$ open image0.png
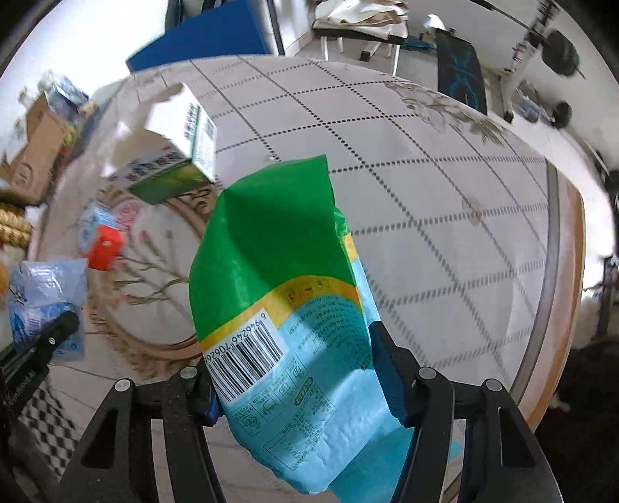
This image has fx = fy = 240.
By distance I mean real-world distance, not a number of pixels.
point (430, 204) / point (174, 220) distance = 8.9 inches
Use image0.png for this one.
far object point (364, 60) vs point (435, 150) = point (364, 60)
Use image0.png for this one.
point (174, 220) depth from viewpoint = 7.9 inches
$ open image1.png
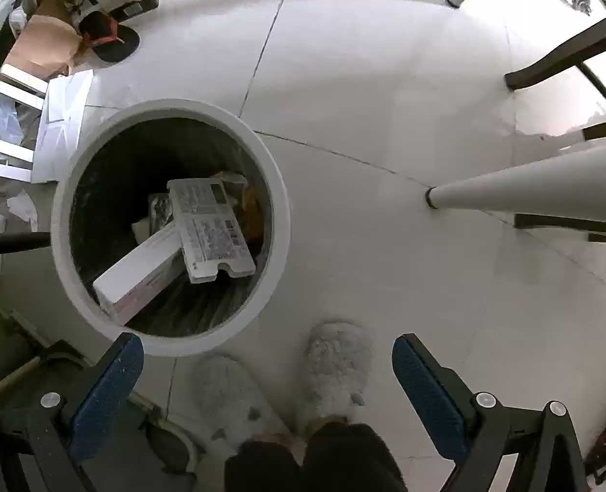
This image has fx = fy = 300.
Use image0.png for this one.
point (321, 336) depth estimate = 3.5 inches
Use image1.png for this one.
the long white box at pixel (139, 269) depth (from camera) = 10.3 inches
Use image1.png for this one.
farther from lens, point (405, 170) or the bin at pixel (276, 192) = point (405, 170)
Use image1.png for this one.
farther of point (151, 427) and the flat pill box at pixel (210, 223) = point (151, 427)
